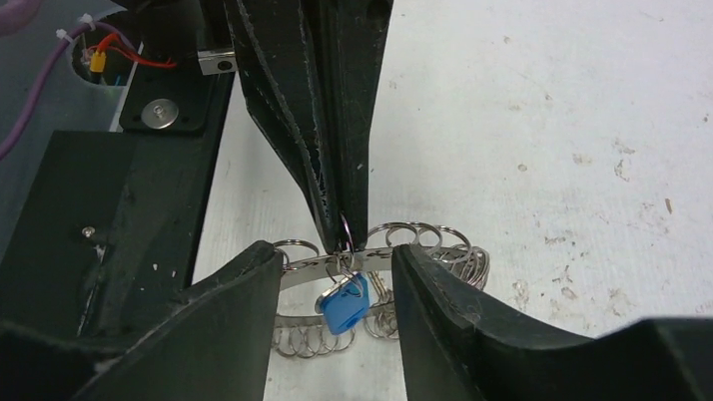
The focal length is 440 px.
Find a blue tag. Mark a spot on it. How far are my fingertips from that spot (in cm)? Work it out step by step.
Where the fingertips would meet: at (334, 254), depth ≈ 14.9 cm
Blue tag: at (345, 306), depth ≈ 16.8 cm
Ahead = object depth - fingertip depth = 16.8 - 14.9 = 1.9 cm
Right of the fingertips ≈ 0.4 cm
Down from the fingertips ≈ 2.3 cm
Total distance = √(ahead² + right² + down²) = √(1.9² + 0.4² + 2.3²) = 3.0 cm
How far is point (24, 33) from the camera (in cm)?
40.2
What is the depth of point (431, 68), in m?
0.383
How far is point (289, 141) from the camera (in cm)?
16.1
